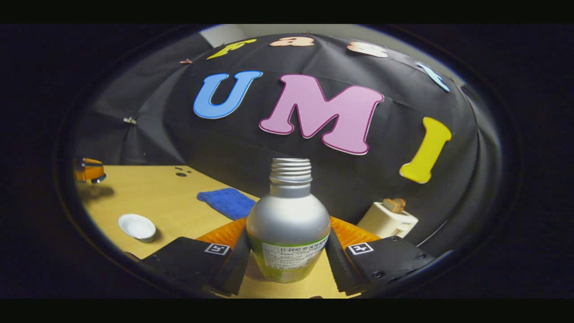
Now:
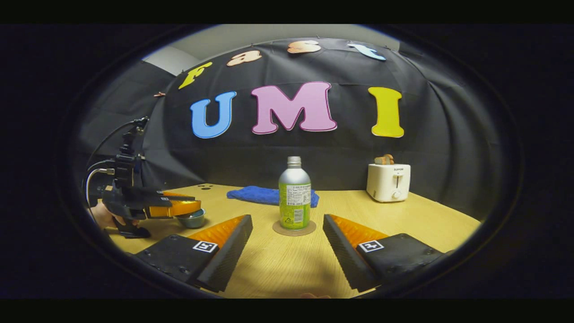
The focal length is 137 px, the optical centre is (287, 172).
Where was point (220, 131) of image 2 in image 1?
[222, 113]
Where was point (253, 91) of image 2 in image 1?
[283, 77]
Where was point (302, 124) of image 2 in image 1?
[326, 136]
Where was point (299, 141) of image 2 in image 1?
[311, 155]
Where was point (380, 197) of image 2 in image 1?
hidden
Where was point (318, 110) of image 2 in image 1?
[354, 125]
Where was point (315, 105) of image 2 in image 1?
[354, 117]
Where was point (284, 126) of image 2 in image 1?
[302, 131]
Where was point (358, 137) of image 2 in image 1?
[383, 172]
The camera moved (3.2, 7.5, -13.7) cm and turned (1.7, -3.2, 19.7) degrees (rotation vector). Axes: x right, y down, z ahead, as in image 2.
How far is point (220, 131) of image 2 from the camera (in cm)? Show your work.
Same point in image 1: (222, 113)
Lens distortion: too large to triangulate
Estimated depth ~ 55.7 cm
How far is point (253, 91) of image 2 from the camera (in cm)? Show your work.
Same point in image 1: (283, 77)
Lens distortion: too large to triangulate
Estimated depth ~ 49.7 cm
